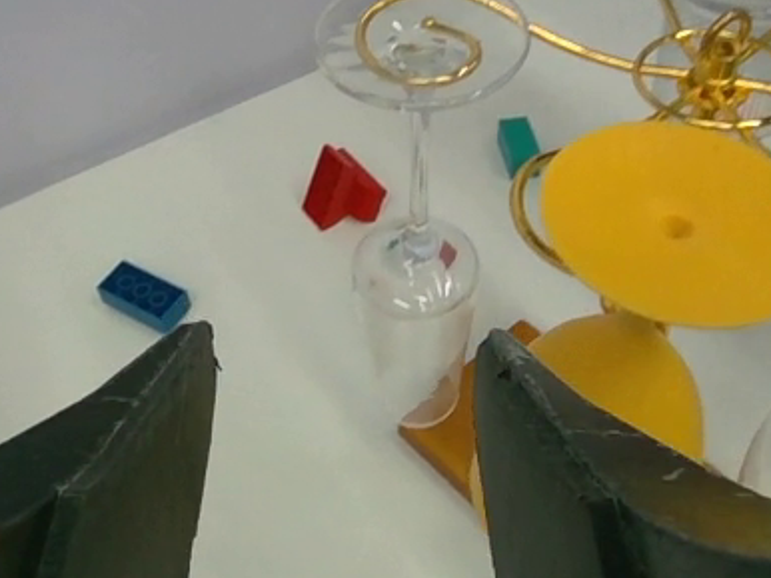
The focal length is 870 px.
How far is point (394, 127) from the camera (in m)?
0.777
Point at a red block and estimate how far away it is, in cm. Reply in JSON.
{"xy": [342, 197], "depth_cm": 69.0}
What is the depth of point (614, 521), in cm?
7.2
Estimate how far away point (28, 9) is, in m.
0.665
